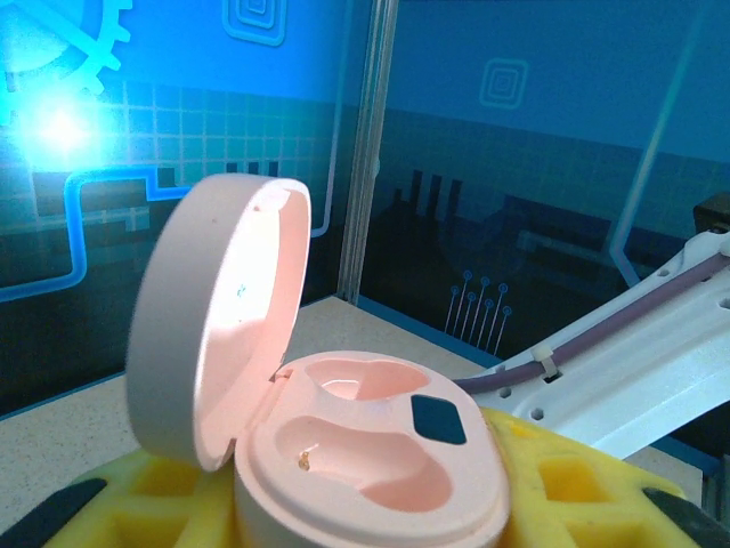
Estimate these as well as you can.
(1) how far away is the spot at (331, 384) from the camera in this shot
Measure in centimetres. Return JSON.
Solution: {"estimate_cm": 9.0}
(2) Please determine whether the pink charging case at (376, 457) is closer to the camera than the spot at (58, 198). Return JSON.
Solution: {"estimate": true}
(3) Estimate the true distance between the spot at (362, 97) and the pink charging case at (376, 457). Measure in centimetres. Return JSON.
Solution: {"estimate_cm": 90.2}
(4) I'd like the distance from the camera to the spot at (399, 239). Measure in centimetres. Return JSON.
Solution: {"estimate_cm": 93.7}
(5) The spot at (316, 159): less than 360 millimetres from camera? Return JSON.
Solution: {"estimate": false}
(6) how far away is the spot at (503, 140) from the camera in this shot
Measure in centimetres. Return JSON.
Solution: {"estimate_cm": 76.1}
